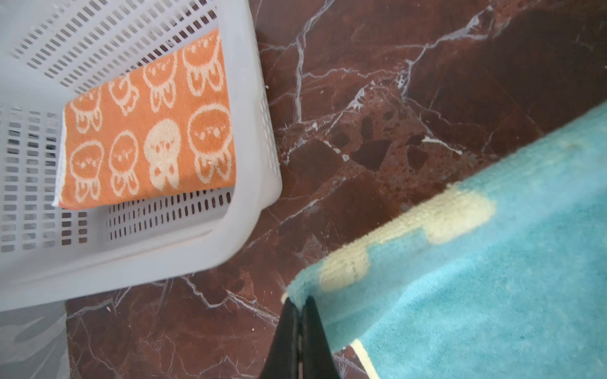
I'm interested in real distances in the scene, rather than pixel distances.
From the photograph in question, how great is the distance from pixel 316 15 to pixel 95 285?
258mm

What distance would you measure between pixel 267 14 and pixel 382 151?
0.186 m

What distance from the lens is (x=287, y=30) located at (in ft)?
0.708

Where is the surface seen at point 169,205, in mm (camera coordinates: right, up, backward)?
(-151, -18, -241)

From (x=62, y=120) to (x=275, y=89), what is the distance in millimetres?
295

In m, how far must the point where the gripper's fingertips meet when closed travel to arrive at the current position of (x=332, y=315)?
0.014

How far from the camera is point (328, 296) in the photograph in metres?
0.089

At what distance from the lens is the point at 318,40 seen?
0.202m

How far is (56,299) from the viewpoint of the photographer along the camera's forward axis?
12.9 cm

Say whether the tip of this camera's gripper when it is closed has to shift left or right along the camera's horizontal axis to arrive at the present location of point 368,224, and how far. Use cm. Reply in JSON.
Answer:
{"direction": "right", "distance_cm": 5.3}

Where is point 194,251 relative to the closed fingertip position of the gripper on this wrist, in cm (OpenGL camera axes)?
(-4.7, 2.5, -0.1)

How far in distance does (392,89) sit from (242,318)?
231mm

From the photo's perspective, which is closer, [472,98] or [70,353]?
[472,98]

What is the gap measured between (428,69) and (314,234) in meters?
0.152

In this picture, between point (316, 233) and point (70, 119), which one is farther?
point (70, 119)

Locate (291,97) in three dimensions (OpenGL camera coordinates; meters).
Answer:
(-0.011, 0.082, -0.206)

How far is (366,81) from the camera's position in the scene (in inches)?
7.14

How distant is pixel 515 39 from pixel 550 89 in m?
0.040

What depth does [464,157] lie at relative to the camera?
0.151 m

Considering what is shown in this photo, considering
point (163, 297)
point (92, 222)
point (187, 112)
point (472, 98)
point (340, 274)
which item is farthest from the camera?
point (92, 222)

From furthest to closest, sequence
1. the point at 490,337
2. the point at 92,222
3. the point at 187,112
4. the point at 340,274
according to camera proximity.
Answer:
the point at 92,222 → the point at 187,112 → the point at 490,337 → the point at 340,274

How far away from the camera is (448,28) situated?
16.3cm

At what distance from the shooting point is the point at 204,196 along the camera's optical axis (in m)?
0.223

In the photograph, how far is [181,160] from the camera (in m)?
0.202

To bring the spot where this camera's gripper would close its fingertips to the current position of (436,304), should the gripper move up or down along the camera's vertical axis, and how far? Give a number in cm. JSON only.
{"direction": "down", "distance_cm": 2.1}

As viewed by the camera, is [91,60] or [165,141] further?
[91,60]

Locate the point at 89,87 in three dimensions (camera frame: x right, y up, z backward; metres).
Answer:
(-0.275, 0.122, -0.275)
